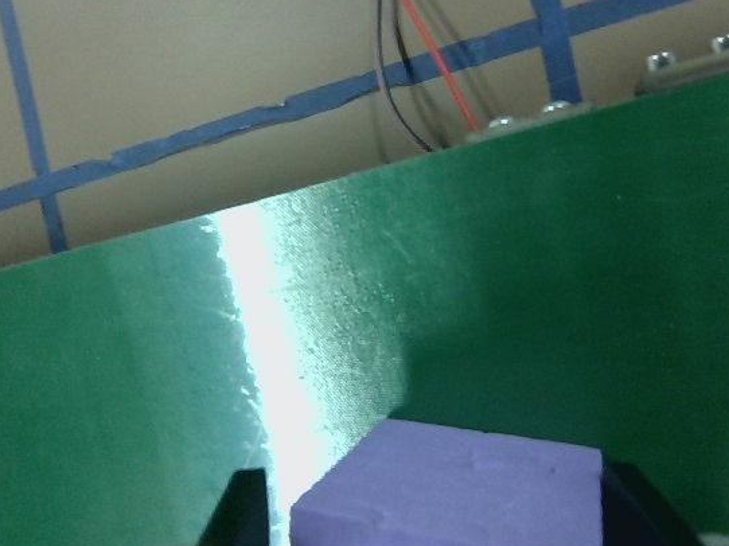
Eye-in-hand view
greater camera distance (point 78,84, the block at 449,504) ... point 78,84
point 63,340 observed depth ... 217 millimeters
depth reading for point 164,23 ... 269 millimeters
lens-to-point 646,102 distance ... 145 millimeters
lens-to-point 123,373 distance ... 210 millimeters
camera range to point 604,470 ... 152 millimeters
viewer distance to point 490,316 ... 165 millimeters
